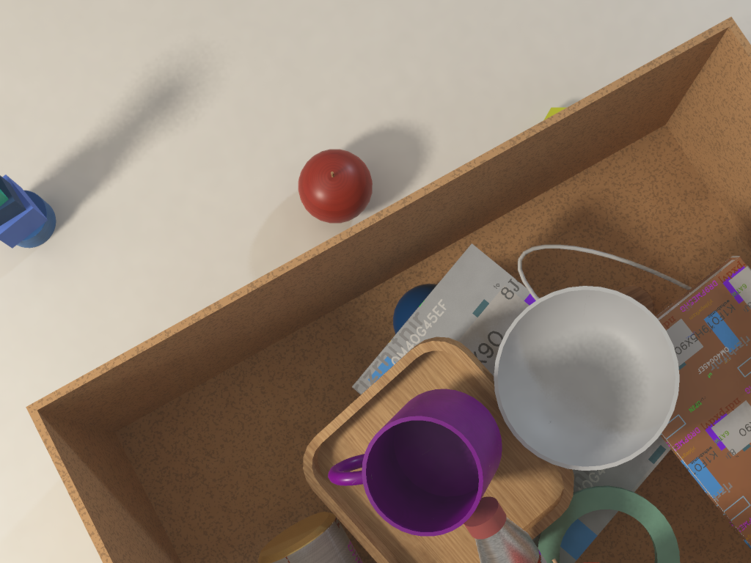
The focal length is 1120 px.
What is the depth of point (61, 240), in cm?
106.3
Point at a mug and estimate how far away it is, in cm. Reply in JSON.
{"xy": [427, 463], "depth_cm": 86.7}
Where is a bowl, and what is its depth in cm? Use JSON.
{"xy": [587, 378], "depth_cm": 87.2}
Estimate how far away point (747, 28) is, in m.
1.08
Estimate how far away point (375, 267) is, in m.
0.97
